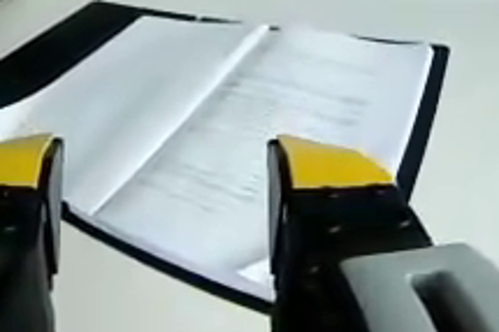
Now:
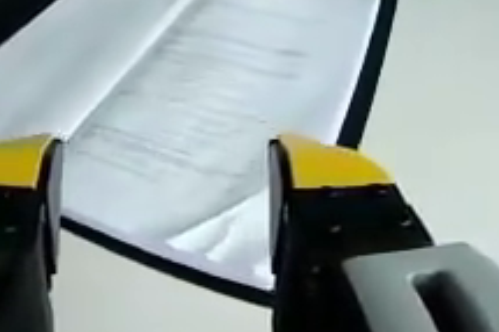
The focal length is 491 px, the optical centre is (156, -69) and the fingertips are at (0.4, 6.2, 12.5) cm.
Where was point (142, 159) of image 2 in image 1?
[210, 194]
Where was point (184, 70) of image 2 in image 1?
[249, 112]
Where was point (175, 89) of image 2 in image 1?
[240, 129]
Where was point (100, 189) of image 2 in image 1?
[170, 220]
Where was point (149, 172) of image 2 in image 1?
[216, 207]
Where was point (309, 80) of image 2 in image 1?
[368, 127]
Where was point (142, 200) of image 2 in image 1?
[211, 233]
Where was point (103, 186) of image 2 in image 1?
[172, 218]
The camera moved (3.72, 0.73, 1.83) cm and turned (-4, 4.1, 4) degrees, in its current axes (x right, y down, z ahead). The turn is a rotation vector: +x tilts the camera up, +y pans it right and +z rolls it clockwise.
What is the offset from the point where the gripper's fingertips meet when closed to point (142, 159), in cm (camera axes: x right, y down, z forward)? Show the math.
Same point in image 1: (210, 194)
Lens distortion: too large to triangulate
Depth ~ 30.6 cm
Right of the camera ~ -0.9 cm
Down from the camera ~ 15.3 cm
From the fingertips = (right, down, depth) - fingertips = (-0.9, 15.3, 30.6) - (0.4, 6.2, 12.5) = (-1.3, 9.1, 18.1) cm
Would the fingertips close on that exact spot? no
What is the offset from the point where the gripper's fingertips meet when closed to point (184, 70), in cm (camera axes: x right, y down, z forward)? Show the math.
Same point in image 1: (249, 112)
Lens distortion: too large to triangulate
Depth ~ 38.5 cm
Right of the camera ~ 2.3 cm
Down from the camera ~ 11.3 cm
From the fingertips = (right, down, depth) - fingertips = (2.3, 11.3, 38.5) - (0.4, 6.2, 12.5) = (1.9, 5.1, 26.0) cm
Would the fingertips close on that exact spot? no
